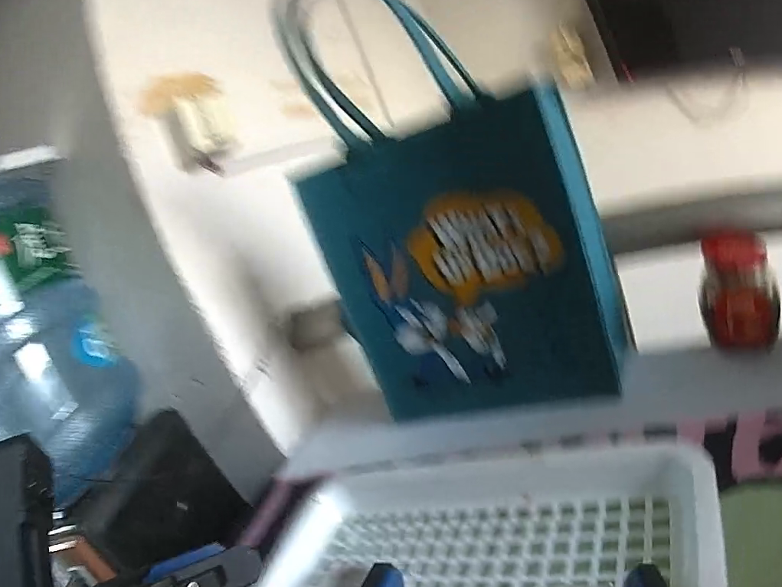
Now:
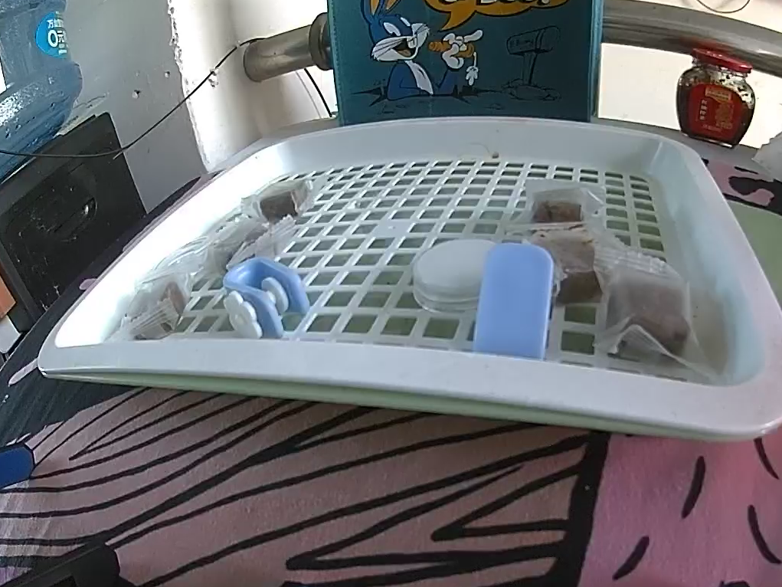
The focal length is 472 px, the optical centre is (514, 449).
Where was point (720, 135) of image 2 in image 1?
[753, 342]
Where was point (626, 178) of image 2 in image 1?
[648, 503]
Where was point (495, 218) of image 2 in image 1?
out of view
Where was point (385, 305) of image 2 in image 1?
out of view
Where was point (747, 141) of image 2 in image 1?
out of view
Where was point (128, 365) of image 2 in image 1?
out of view
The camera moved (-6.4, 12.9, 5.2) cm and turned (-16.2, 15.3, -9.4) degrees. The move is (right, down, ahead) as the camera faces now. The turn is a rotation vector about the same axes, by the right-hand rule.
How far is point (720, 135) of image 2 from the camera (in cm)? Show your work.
In image 1: (753, 342)
Lens distortion: too large to triangulate
Depth ~ 36.5 cm
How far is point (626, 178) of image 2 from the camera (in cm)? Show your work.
In image 1: (648, 503)
Lens distortion: too large to triangulate
Depth ~ 25.4 cm
